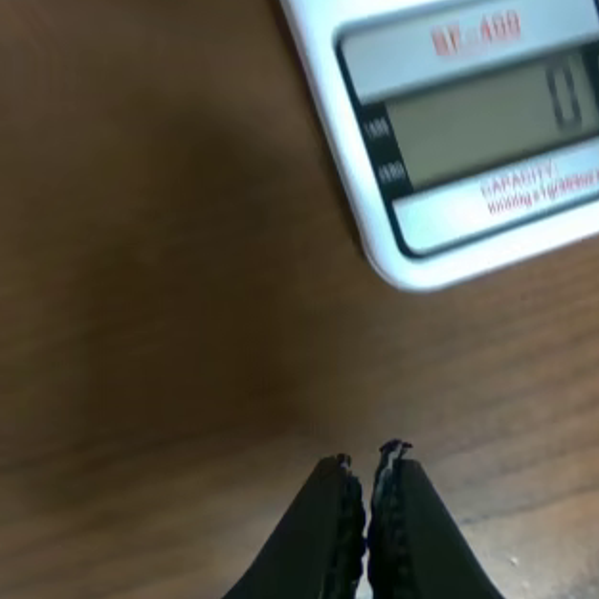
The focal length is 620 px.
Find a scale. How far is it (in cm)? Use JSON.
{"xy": [569, 77], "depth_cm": 15.0}
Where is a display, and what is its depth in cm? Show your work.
Location: (479, 123)
Endpoints: (483, 76), (509, 160)
Size in pixels = sqrt((509 - 483)**2 + (160 - 76)**2) = 88 px
Real size ~ 2.1 cm
Depth = focal length * real size / size in pixels = 620 * 2.1 / 88 = 14.8 cm
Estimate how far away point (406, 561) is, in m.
0.070
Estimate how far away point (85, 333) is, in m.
0.144
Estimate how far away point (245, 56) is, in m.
0.158
